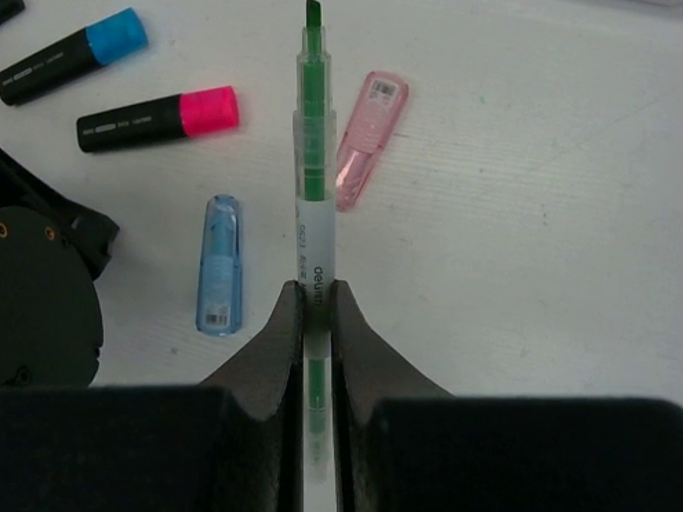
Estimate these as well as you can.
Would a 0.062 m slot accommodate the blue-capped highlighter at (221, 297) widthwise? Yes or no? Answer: yes
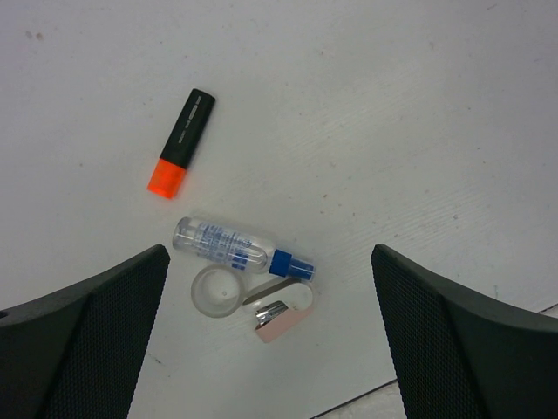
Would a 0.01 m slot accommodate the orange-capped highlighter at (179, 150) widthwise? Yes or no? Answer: no
